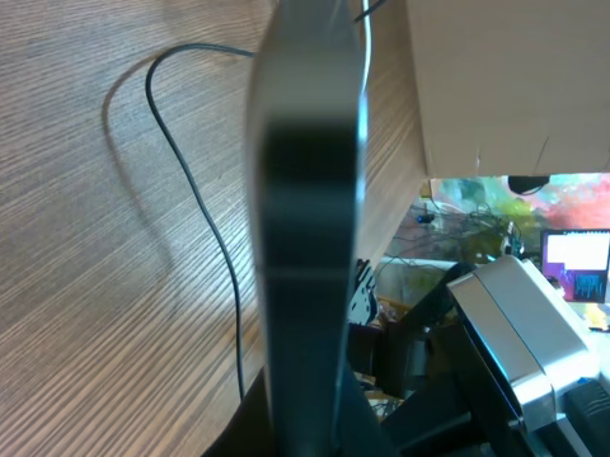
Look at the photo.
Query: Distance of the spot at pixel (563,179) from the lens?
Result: Roughly 2.280 m
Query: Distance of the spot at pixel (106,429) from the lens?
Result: Roughly 0.307 m
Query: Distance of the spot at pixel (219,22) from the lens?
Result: Roughly 0.378 m
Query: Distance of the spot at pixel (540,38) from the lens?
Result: Roughly 0.701 m
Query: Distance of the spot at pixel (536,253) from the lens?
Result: Roughly 2.362 m
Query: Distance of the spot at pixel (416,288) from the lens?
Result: Roughly 2.365 m
